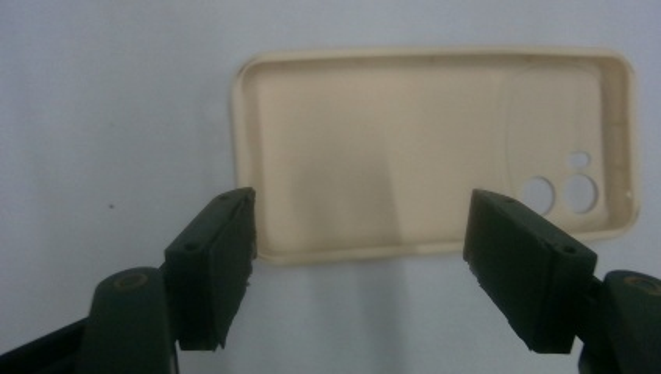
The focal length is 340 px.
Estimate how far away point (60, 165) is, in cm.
13.1
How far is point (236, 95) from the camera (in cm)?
13.7
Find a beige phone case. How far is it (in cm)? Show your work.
Position in the image: (437, 147)
Opposite edges: (235, 160), (634, 145)
Size in pixels = √((634 − 235)² + (160 − 145)²) = 399 px
True size ≈ 18.2 cm
Depth = focal length × true size ÷ size in pixels = 340 × 18.2 ÷ 399 = 15.5 cm
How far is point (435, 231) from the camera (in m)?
0.149
